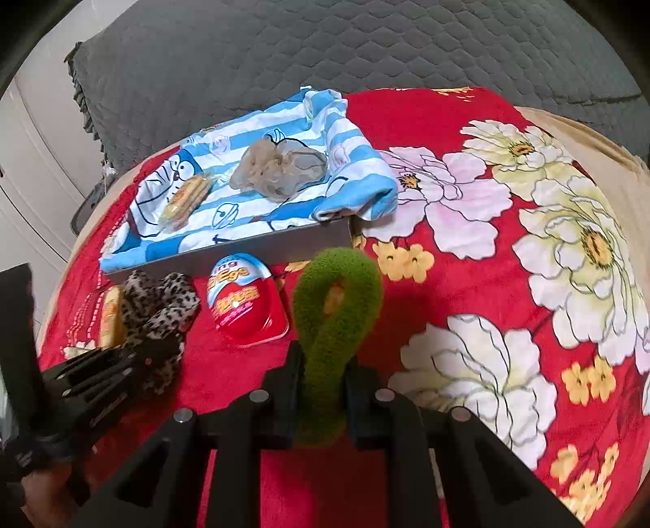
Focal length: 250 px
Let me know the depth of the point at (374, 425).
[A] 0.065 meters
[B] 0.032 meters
[A] 0.065 meters
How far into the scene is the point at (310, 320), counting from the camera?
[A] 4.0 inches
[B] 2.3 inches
[A] 4.0 inches
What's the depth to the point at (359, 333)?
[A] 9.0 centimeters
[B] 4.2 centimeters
[A] 9.0 centimeters
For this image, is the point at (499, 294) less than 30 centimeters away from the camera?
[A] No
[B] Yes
[B] Yes
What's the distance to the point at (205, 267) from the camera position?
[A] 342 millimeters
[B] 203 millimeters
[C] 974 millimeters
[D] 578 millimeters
[B] 203 millimeters
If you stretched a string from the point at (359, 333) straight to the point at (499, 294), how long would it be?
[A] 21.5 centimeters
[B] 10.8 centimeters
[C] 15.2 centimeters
[B] 10.8 centimeters
